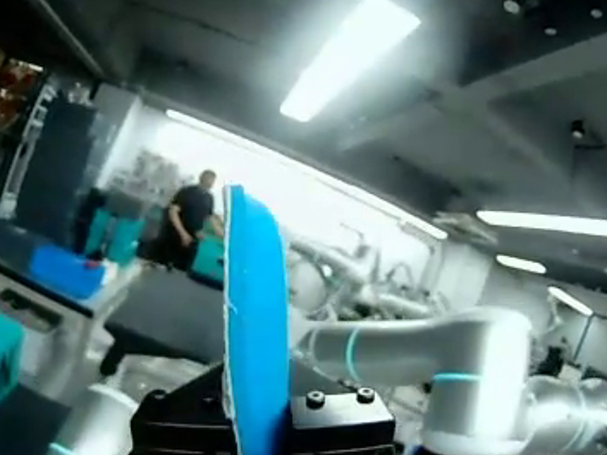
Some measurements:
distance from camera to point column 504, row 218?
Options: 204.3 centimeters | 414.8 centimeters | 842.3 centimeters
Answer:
414.8 centimeters
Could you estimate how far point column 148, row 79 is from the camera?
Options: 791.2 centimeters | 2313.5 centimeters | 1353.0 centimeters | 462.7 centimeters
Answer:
462.7 centimeters
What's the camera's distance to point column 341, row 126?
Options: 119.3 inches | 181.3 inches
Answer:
181.3 inches
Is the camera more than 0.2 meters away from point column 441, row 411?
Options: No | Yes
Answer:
Yes
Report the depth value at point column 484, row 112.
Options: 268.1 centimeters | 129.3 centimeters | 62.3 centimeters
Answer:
268.1 centimeters
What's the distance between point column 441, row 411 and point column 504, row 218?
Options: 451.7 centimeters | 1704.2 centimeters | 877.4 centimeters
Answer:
451.7 centimeters
